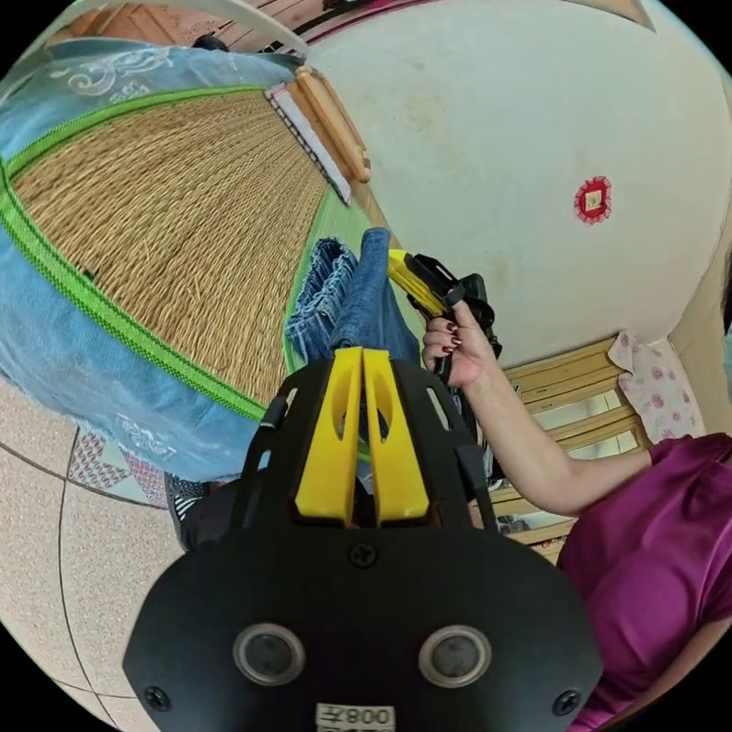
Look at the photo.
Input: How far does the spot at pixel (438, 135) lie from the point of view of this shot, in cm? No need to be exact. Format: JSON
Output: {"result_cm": 96}
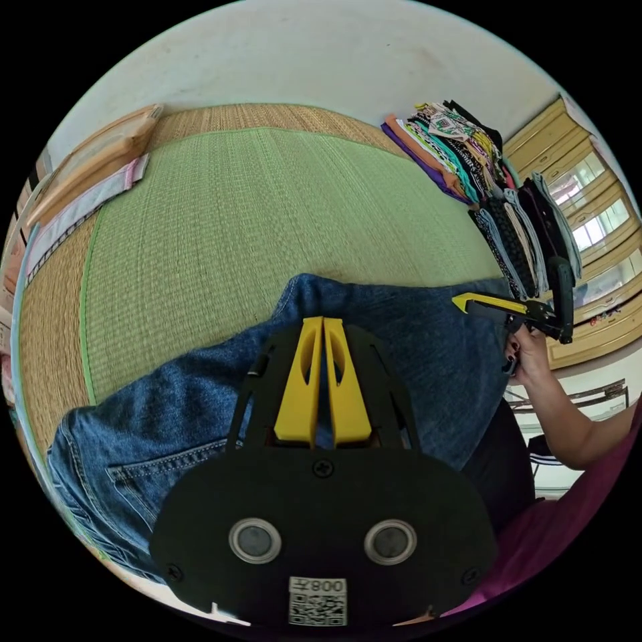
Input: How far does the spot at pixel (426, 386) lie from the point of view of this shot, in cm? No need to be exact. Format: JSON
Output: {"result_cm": 31}
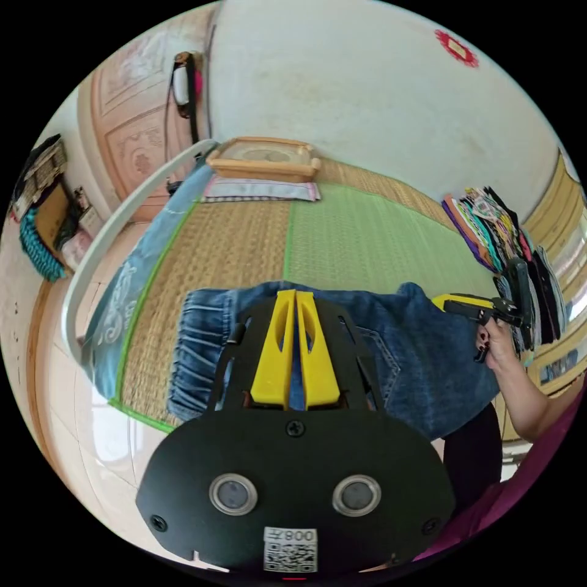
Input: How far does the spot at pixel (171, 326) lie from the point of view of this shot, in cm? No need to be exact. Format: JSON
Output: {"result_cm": 34}
